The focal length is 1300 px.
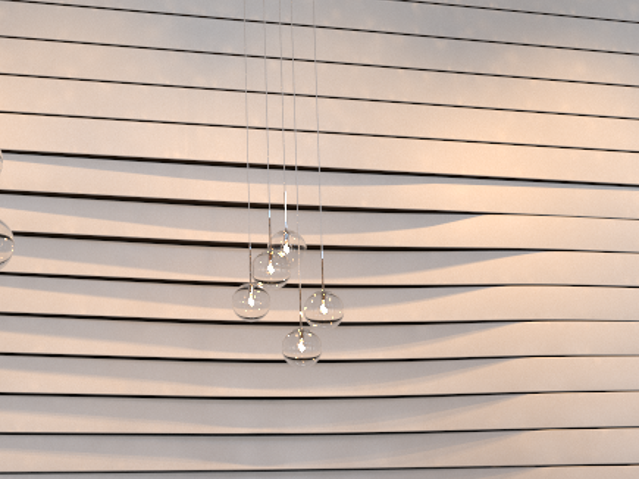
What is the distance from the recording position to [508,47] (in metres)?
6.85

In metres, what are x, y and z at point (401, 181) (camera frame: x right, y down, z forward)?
(0.40, -0.29, 6.53)

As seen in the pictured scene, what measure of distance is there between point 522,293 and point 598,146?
3.00ft

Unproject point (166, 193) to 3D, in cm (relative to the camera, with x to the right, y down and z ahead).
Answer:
(-72, -22, 607)

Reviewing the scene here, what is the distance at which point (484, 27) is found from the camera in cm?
682

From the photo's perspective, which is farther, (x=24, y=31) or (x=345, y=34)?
(x=345, y=34)

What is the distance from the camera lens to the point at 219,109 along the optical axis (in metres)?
6.19

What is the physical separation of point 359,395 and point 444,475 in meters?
0.59

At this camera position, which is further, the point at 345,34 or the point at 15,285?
the point at 345,34

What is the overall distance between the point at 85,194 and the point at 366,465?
2.05 meters

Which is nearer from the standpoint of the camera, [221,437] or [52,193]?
[52,193]

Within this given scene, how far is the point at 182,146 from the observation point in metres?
6.09

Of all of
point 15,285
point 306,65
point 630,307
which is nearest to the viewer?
point 15,285

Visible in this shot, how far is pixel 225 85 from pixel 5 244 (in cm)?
281

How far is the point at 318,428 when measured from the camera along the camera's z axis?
6.66m

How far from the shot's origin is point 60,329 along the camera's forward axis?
598 centimetres

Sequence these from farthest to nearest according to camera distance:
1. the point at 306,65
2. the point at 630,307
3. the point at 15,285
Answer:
the point at 630,307 > the point at 306,65 > the point at 15,285

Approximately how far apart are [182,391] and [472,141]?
194 centimetres

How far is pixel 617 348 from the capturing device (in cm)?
671

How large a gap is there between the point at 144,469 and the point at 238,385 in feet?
2.06

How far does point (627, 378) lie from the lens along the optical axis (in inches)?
262

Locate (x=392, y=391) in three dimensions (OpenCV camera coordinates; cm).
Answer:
(37, 77, 664)

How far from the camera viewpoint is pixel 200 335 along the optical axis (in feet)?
20.8
